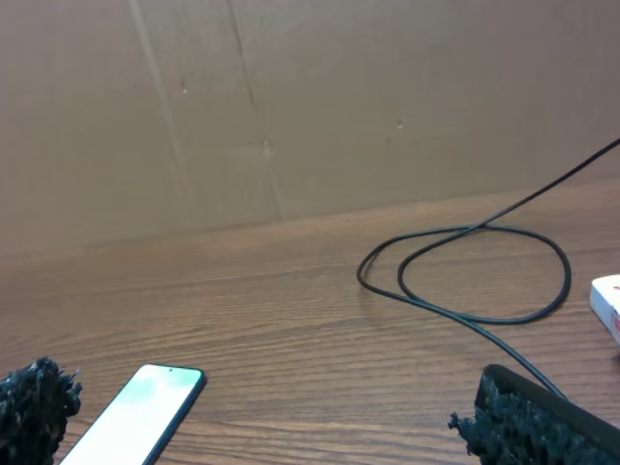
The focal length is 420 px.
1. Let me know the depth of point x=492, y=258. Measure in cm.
45.6
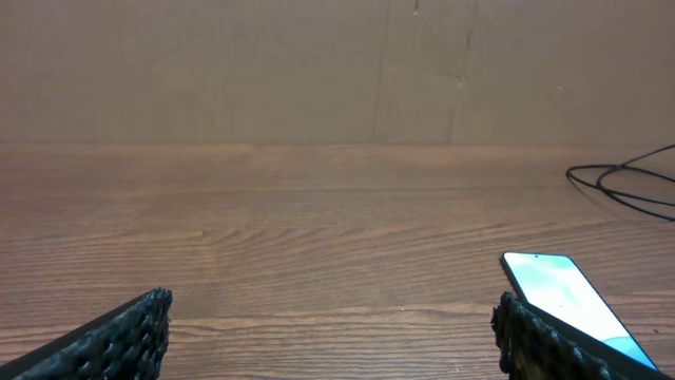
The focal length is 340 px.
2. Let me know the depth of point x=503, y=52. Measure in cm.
57.8
